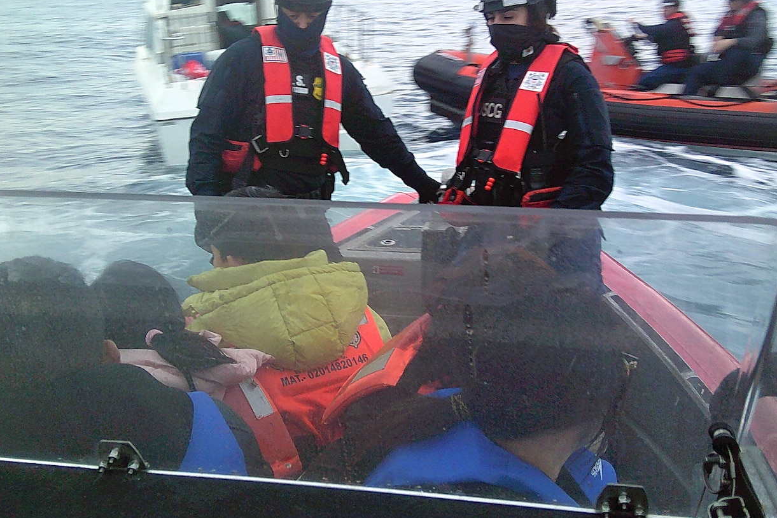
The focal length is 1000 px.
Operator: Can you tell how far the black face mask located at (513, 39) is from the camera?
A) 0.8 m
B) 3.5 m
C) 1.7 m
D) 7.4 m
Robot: B
